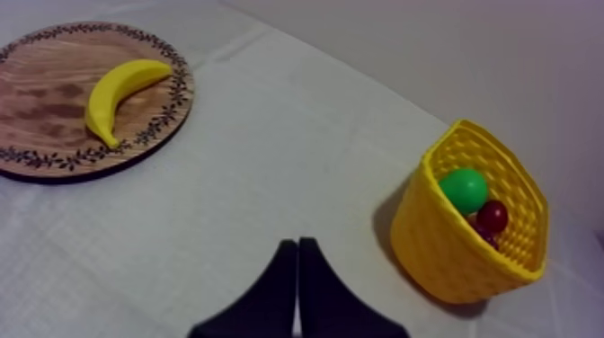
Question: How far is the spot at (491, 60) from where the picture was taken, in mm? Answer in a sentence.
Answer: The depth of the spot at (491, 60) is 550 millimeters.

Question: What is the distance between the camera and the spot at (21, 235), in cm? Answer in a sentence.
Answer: In camera coordinates, the spot at (21, 235) has a depth of 21.0 centimeters.

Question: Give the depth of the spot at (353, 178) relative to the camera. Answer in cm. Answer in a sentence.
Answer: From where the picture was taken, the spot at (353, 178) is about 41.8 centimeters away.

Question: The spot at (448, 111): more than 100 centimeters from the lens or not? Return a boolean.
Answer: false

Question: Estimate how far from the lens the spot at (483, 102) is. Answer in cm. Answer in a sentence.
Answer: The camera is separated from the spot at (483, 102) by 59.6 centimeters.

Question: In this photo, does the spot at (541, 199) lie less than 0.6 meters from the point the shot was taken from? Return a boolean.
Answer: true

